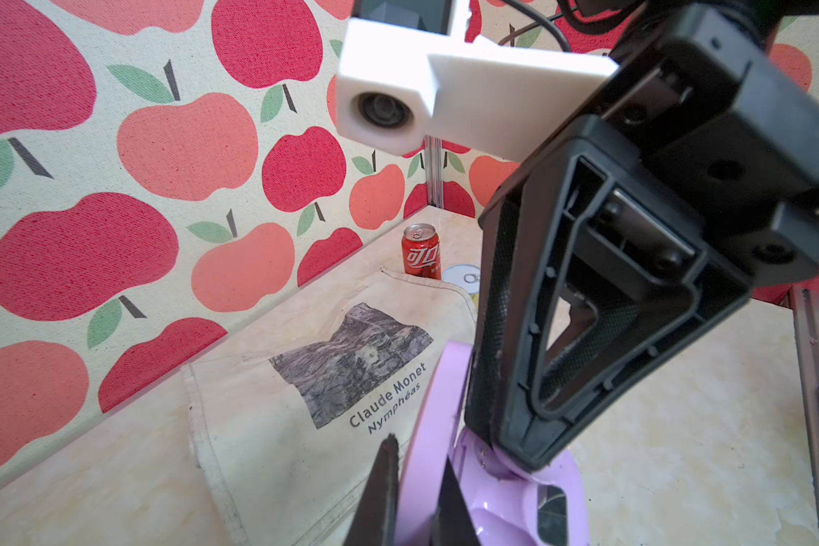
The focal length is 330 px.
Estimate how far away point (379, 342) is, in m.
0.41
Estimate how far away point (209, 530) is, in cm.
33.6
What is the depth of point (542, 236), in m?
0.09
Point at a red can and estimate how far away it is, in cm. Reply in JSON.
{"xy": [419, 239], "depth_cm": 53.2}
